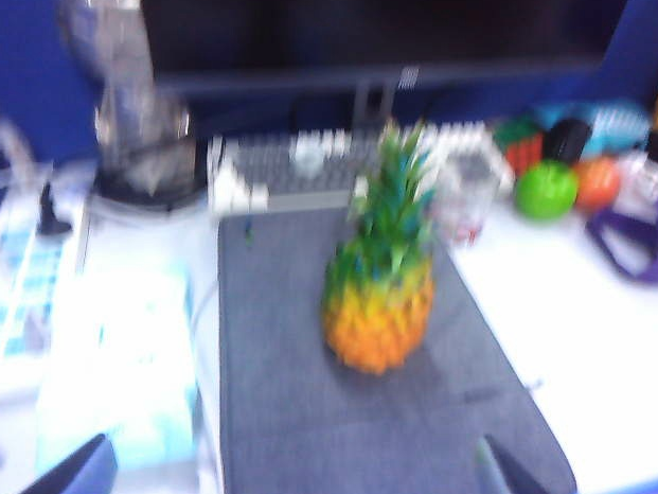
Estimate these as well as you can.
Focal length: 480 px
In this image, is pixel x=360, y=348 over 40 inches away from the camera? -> No.
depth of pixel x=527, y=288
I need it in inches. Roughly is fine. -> It's about 23 inches away.
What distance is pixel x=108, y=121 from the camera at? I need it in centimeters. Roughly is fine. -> About 61 centimeters.
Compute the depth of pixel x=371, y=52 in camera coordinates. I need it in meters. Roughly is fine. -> Roughly 0.59 meters.
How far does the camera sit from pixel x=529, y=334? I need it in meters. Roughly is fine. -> Somewhere near 0.53 meters.
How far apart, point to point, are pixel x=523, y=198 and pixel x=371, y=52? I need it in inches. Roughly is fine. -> Close to 12 inches.
